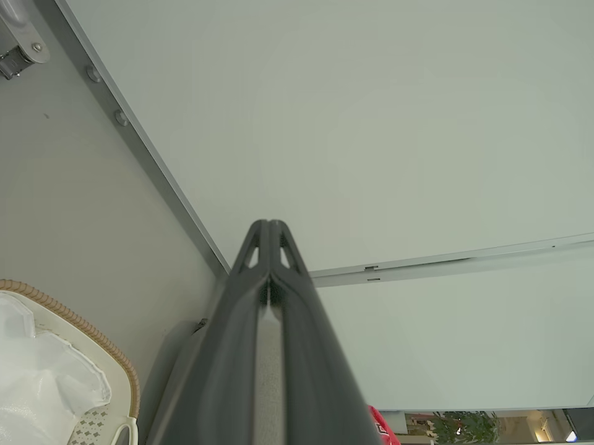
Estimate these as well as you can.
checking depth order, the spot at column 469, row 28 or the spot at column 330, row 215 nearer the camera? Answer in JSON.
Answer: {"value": "spot at column 469, row 28"}
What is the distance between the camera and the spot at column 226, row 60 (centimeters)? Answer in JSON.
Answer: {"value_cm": 55.2}
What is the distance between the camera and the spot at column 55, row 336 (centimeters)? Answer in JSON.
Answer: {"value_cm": 33.6}
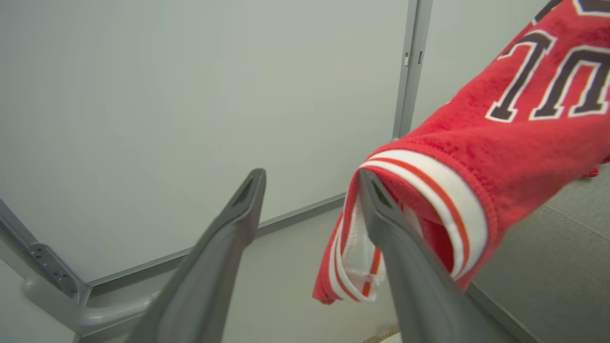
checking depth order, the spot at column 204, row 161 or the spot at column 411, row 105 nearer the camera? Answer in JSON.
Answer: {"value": "spot at column 204, row 161"}
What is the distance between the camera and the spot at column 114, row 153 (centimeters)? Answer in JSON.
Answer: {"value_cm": 46.6}
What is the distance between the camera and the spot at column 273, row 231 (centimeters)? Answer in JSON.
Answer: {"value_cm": 80.3}
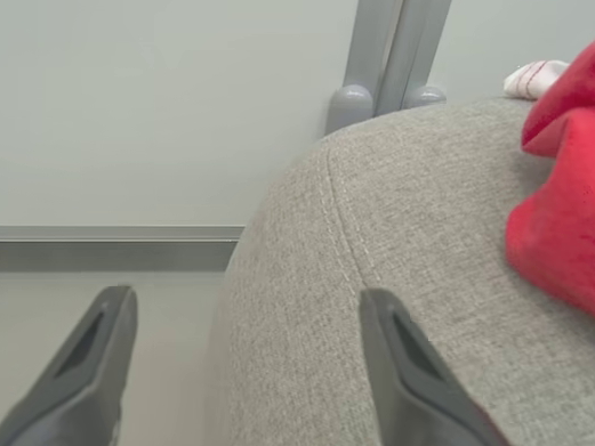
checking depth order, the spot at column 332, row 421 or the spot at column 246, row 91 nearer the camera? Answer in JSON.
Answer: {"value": "spot at column 332, row 421"}
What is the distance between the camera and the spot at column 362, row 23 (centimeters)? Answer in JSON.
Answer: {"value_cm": 50.1}
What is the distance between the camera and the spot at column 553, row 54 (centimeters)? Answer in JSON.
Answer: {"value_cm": 54.0}
